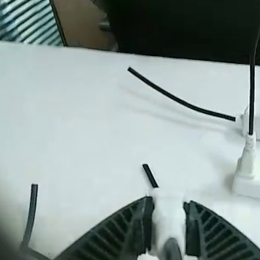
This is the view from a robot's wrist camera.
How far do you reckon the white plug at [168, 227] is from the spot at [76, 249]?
Roughly 3.4 cm.

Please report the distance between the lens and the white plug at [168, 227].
Roughly 12.0 cm.

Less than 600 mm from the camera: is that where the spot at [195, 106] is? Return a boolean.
True

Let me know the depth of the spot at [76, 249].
Roughly 9.9 cm.

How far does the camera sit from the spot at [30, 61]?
Roughly 51.6 cm.

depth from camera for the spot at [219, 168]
Roughly 30.8 cm.

